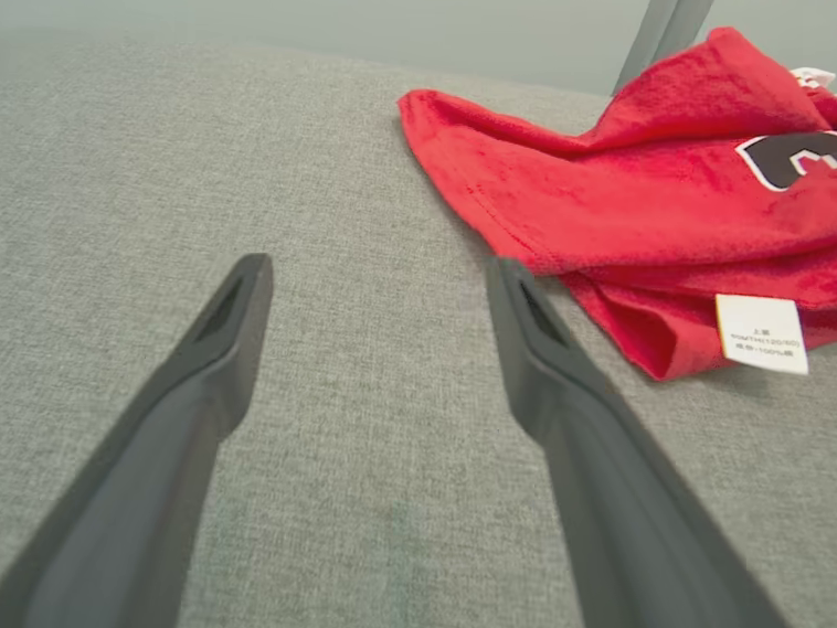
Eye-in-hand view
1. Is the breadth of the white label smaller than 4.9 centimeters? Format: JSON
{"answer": true}
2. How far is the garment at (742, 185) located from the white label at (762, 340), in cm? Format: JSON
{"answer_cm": 8.3}
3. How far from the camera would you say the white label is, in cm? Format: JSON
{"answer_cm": 18.6}
